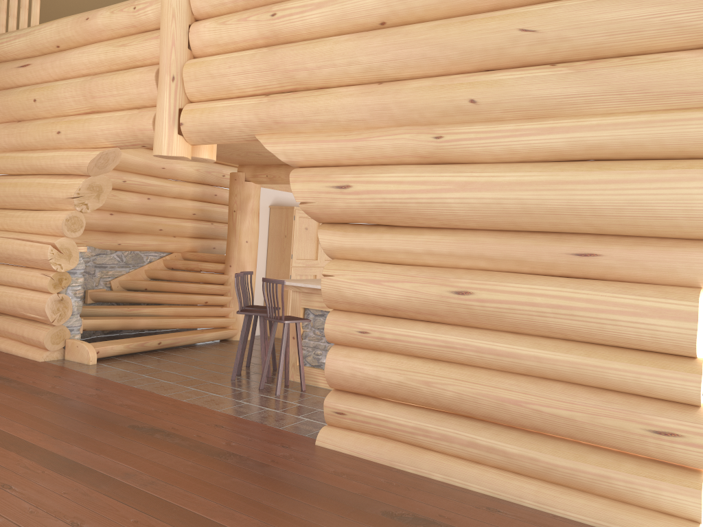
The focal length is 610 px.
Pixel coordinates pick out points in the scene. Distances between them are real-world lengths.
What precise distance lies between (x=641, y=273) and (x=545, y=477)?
62.5 inches

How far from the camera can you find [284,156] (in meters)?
5.76

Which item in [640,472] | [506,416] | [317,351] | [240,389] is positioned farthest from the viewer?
[317,351]

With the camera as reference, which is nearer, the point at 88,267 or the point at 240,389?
the point at 240,389

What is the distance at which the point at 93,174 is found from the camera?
762 centimetres

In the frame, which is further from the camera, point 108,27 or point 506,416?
point 108,27

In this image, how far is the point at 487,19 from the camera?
4.63m

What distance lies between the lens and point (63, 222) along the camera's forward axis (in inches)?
307

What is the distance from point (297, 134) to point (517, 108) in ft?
6.95

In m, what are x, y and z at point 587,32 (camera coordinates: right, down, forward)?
(1.64, -1.60, 4.23)

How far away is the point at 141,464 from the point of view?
459 cm

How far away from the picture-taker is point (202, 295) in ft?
34.1

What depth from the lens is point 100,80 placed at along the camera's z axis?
23.9 feet

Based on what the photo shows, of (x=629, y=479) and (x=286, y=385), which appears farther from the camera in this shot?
(x=286, y=385)

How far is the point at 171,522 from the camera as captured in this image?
3.70 metres

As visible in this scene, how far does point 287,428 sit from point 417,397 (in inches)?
58.7

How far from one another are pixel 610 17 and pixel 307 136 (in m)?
2.67

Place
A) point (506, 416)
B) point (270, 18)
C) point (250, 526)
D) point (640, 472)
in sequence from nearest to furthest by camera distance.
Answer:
point (250, 526) < point (640, 472) < point (506, 416) < point (270, 18)

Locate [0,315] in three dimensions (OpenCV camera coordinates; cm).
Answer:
(-500, 75, 867)

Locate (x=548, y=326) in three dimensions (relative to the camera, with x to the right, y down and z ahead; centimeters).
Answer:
(140, 45, 432)

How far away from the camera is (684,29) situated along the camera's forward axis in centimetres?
393

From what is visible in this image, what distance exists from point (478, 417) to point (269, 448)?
1.77 meters

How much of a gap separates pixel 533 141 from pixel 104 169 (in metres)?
5.46
